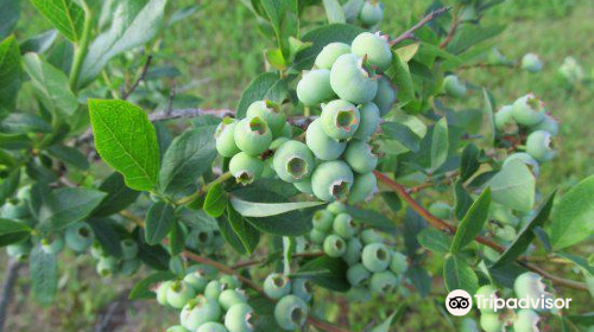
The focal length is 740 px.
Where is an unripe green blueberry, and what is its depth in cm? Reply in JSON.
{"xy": [353, 80], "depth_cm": 17.7}
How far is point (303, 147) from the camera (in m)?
0.188
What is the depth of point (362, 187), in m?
0.196
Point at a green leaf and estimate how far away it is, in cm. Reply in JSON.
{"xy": [126, 141], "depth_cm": 20.5}
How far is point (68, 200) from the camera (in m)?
0.260
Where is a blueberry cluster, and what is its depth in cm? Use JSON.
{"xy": [358, 250], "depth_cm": 29.7}
